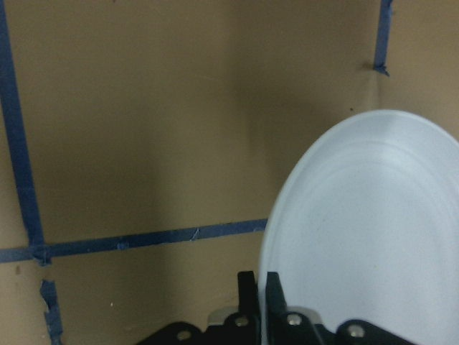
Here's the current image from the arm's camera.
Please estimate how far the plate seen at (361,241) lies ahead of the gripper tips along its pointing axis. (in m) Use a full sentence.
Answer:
The gripper's remaining advance to be level with the plate seen at (361,241) is 0.043 metres.
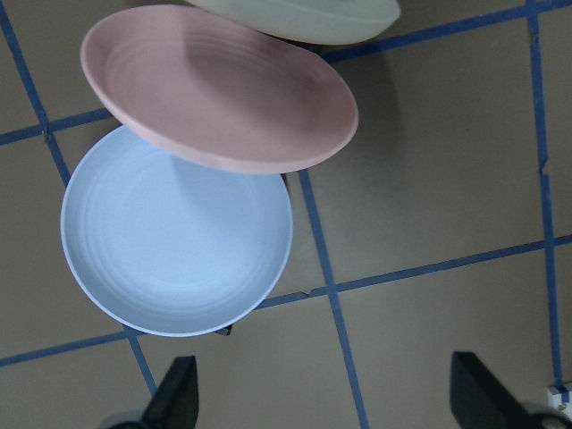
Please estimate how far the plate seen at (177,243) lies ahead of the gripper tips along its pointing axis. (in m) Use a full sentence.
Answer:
The gripper's remaining advance to be level with the plate seen at (177,243) is 0.256 metres.
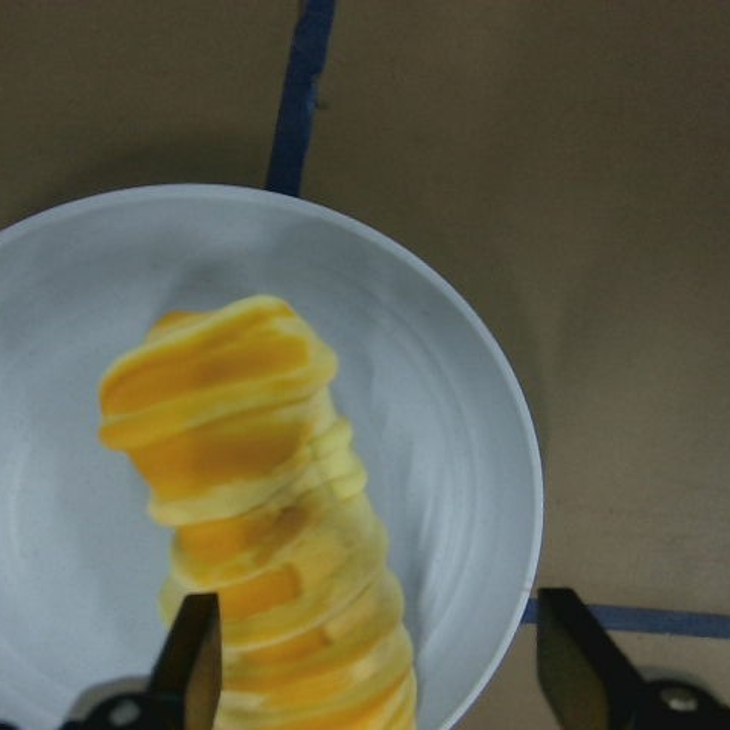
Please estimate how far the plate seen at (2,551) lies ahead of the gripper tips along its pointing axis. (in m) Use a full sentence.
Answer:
The gripper's remaining advance to be level with the plate seen at (2,551) is 0.052 metres.
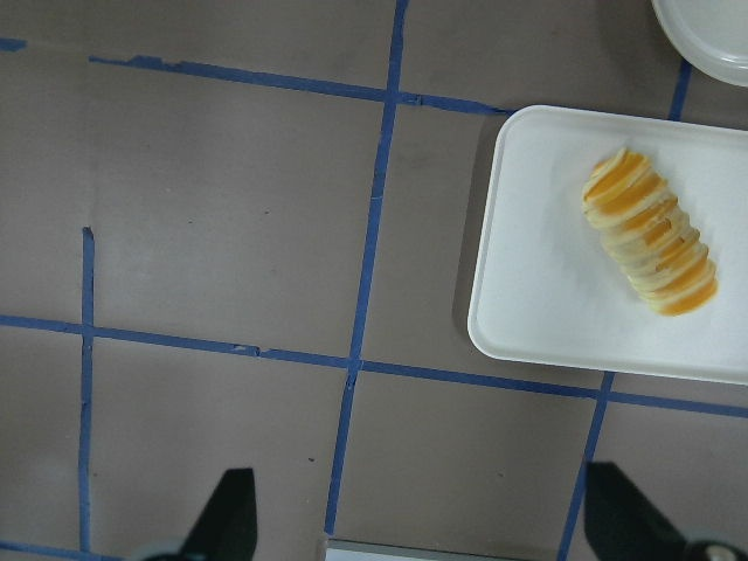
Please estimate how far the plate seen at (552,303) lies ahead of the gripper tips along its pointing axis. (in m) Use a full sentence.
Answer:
The gripper's remaining advance to be level with the plate seen at (552,303) is 0.330 metres.
